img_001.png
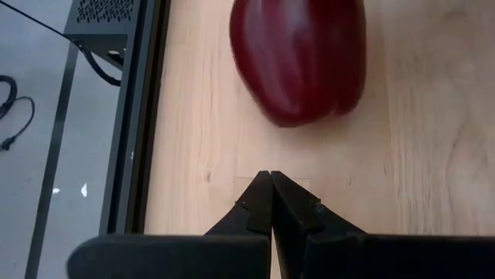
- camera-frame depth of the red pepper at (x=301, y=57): 4 inches
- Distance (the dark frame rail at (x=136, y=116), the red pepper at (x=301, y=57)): 5 inches
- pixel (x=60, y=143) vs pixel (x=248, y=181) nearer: pixel (x=248, y=181)
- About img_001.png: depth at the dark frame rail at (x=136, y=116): 7 inches
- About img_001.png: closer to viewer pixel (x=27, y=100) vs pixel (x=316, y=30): pixel (x=316, y=30)
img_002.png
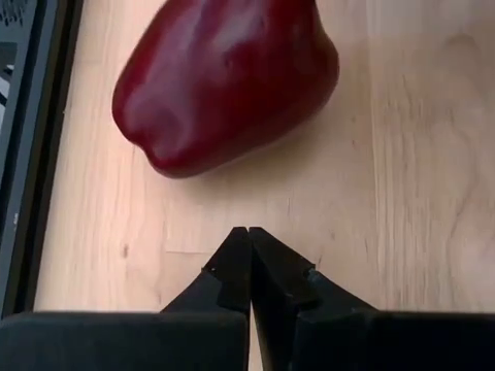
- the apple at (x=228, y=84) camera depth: 4 inches
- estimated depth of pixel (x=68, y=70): 7 inches
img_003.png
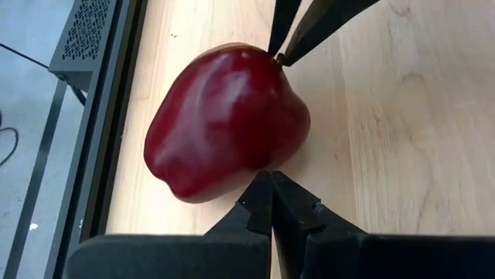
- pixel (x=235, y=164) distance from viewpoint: 4 inches
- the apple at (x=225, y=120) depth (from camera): 4 inches
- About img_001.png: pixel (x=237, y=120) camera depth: 7 inches
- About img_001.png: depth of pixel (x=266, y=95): 5 inches
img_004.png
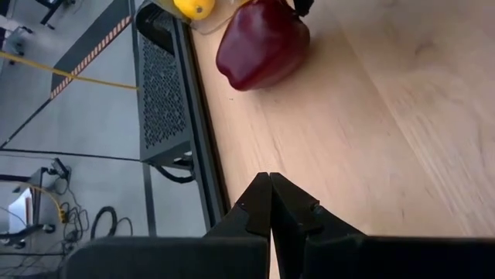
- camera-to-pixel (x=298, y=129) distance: 9 inches
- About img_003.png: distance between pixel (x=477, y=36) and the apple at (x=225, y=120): 7 inches
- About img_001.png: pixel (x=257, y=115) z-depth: 7 inches
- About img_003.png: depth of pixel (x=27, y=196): 48 inches
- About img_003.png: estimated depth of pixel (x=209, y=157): 4 inches
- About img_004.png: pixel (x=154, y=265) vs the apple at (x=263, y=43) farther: the apple at (x=263, y=43)
